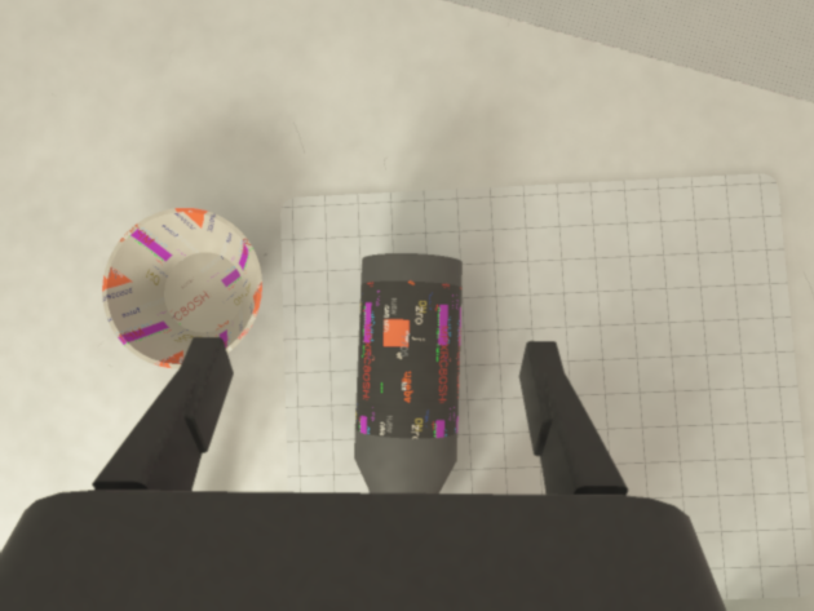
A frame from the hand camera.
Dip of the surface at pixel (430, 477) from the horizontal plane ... 42 deg
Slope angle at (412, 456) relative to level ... 9 deg
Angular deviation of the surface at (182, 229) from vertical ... 32 deg
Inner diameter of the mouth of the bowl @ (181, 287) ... 8.8 cm
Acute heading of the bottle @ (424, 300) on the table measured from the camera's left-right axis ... 88 deg
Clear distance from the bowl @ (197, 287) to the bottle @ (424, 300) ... 5.6 cm
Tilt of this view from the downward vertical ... 4 deg
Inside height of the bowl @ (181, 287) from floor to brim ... 3.0 cm
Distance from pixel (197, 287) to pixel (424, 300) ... 15.4 cm
